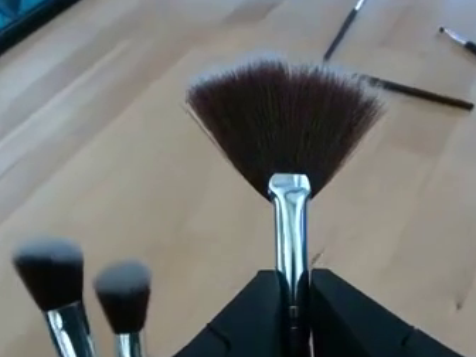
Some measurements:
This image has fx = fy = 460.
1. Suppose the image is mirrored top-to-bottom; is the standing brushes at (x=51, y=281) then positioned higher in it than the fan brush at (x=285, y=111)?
yes
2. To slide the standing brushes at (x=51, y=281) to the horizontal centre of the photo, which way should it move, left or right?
right
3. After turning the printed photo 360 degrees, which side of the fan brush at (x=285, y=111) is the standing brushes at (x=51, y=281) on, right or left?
left
